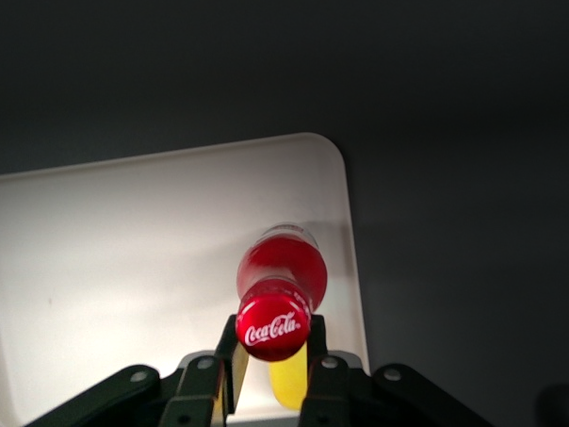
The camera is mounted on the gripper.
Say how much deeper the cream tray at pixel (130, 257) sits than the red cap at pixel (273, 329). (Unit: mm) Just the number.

226

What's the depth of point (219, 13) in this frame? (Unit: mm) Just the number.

331

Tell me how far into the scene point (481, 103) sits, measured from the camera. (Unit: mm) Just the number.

323

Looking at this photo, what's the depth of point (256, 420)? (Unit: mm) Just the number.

362

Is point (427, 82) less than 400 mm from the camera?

yes

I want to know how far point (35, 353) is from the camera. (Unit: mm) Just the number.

370

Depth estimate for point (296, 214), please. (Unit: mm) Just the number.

341

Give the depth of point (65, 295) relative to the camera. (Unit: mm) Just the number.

363

